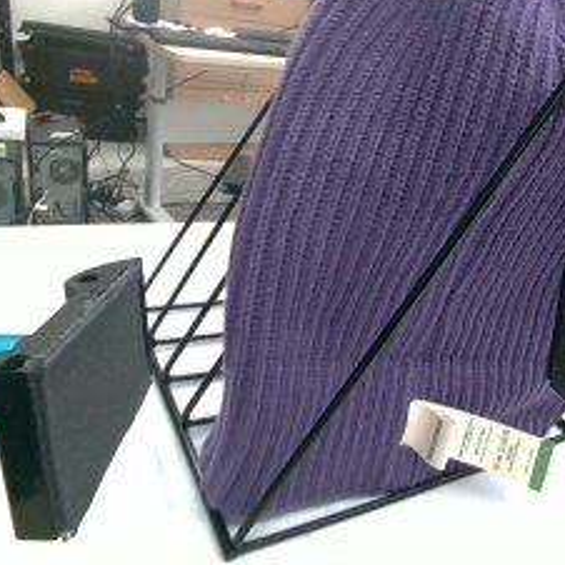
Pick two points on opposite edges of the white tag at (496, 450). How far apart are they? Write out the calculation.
True span ≈ 5.8 cm
Edge pixels: (406, 428), (549, 464)
Apparent span = √((549 - 406)² + (464 - 428)²) = 147 px
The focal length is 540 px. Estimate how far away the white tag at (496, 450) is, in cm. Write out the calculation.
Distance = focal length × true span / apparent span = 540 × 5.8 / 147 = 21.3 cm
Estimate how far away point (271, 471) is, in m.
0.193
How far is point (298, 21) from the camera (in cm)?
247.9
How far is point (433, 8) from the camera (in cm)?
16.7
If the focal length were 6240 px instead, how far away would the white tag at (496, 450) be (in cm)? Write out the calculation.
Distance = focal length × true span / apparent span = 6240 × 5.8 / 147 = 246.2 cm
